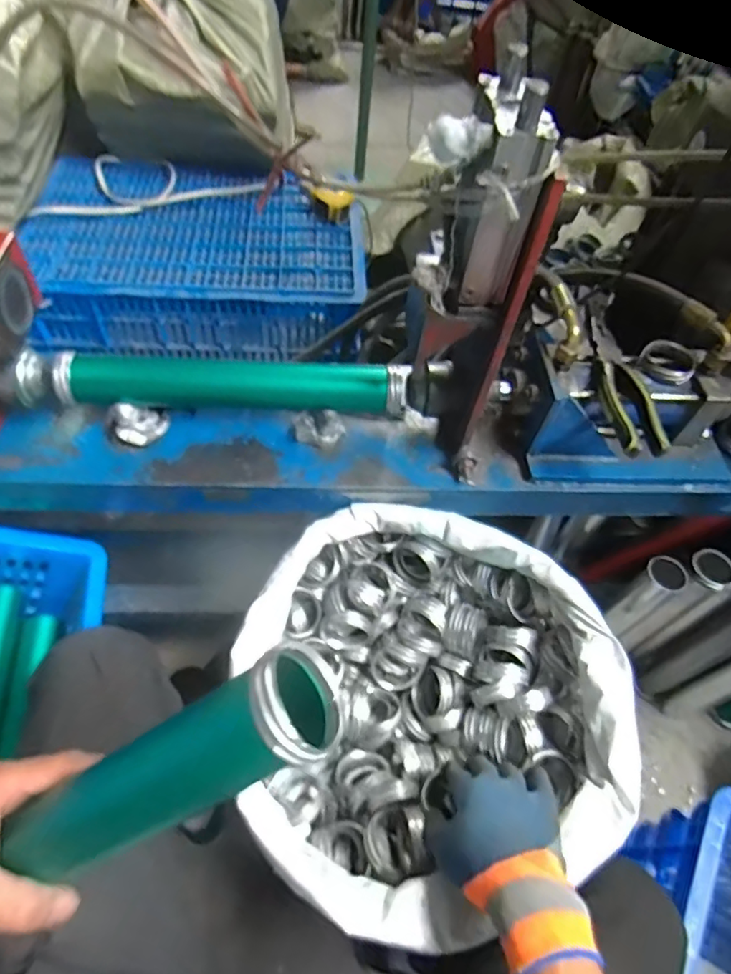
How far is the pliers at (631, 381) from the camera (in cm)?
61.1
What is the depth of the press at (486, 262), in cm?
52.4
